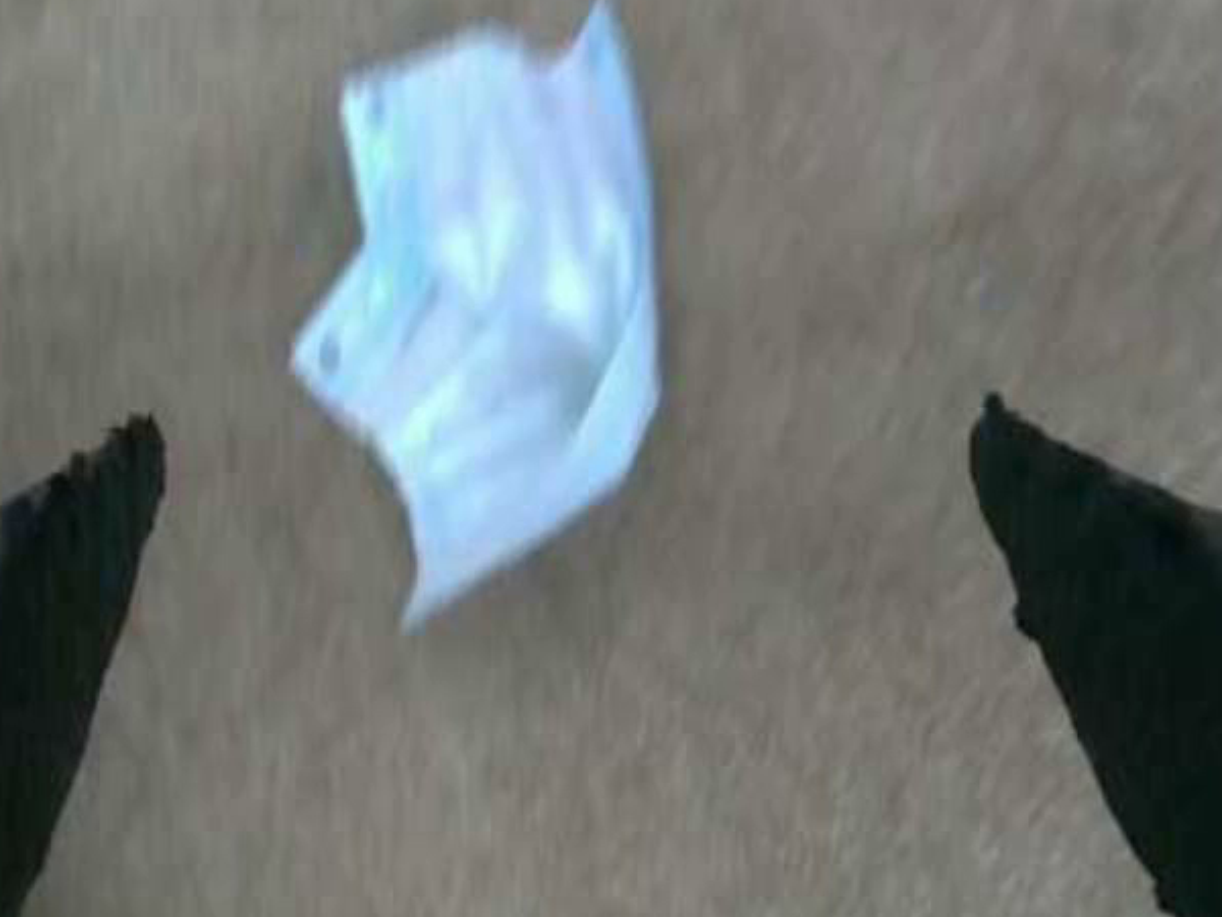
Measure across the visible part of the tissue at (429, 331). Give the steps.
Real size ≈ 10.8 cm
Edge pixels: (292, 361), (656, 282)
Size in pixels = √((656 − 292)² + (361 − 282)²) = 372 px
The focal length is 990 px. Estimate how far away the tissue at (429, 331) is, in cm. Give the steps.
Depth = focal length × real size / size in pixels = 990 × 10.8 / 372 = 28.7 cm
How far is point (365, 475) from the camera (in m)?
0.30
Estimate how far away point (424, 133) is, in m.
0.29
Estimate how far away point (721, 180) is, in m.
0.29
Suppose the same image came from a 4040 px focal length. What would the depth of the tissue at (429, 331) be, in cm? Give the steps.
Depth = focal length × real size / size in pixels = 4040 × 10.8 / 372 = 117.3 cm
